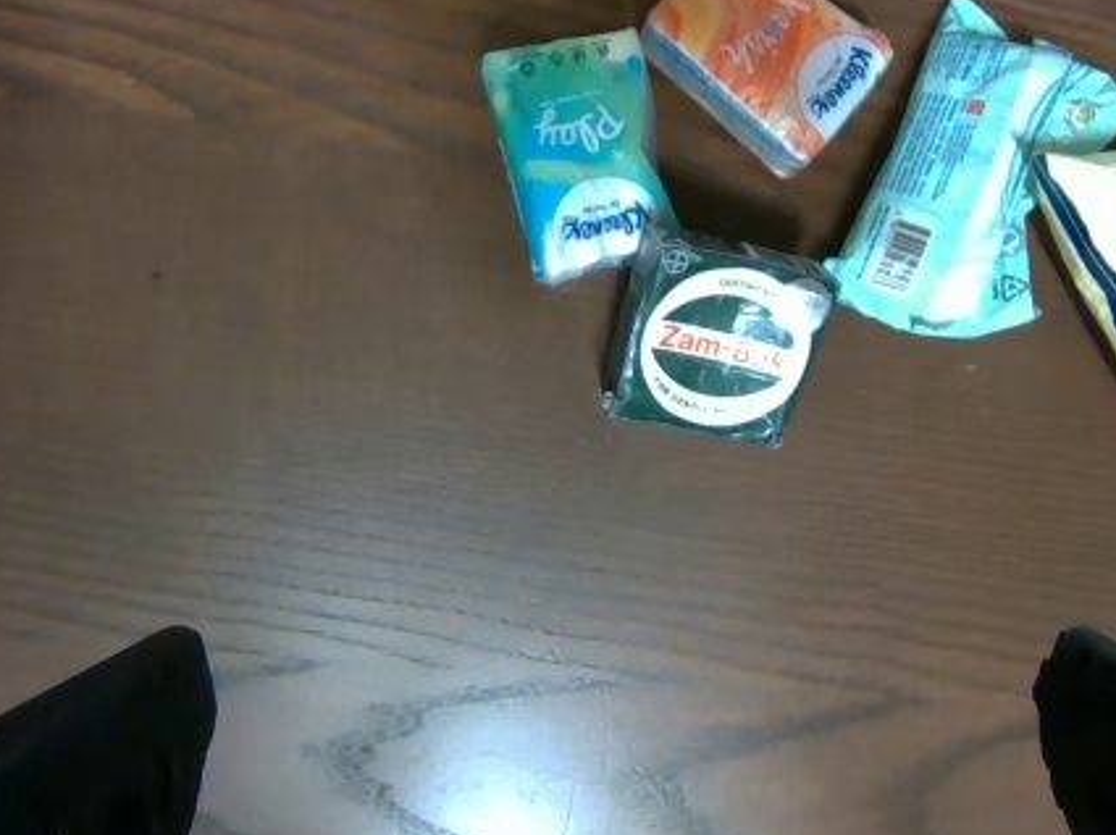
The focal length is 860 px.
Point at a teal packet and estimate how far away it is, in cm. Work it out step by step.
Location: (1014, 101)
Opposite edges: (908, 329), (1050, 45)
Size in the image = sqrt((1050 - 908)^2 + (329 - 45)^2) = 318 px
Physical size: about 11.0 cm
Depth = focal length * physical size / size in the image = 860 * 11.0 / 318 = 29.7 cm
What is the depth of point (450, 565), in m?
0.302
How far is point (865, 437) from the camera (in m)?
0.322
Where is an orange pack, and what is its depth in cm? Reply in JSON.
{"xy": [752, 38], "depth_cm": 28.2}
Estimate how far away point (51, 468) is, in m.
0.284
